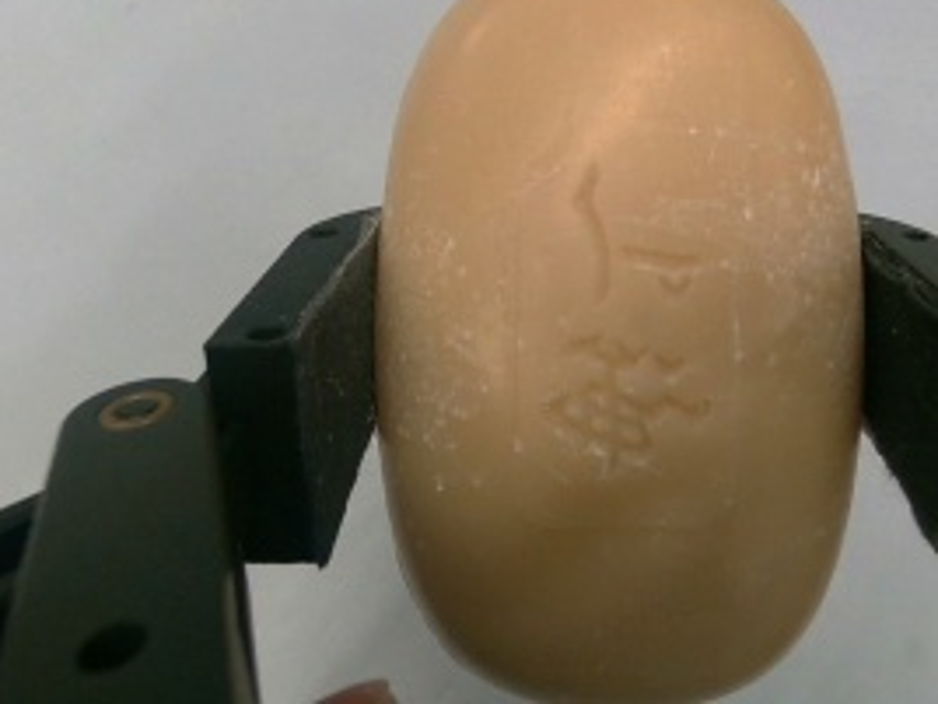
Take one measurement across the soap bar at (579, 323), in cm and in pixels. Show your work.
True span ≈ 5.6 cm
Edge pixels: (379, 323), (859, 323)
Apparent span = 859 - 379 = 480 px
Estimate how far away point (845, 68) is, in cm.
20.2
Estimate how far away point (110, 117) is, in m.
0.190
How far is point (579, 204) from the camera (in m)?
0.079
